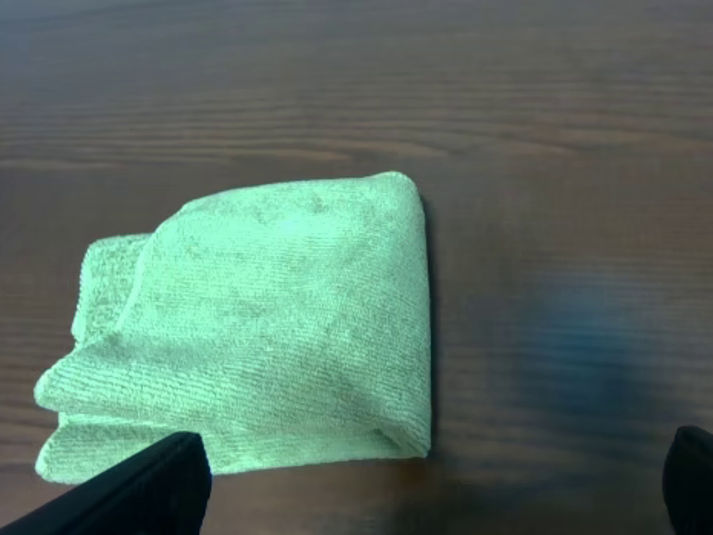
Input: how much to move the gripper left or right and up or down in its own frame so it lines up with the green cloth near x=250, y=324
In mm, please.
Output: The gripper should go 68 mm left and 29 mm down.
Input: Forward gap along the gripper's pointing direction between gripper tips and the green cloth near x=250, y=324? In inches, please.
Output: The green cloth near x=250, y=324: 3.7 in.
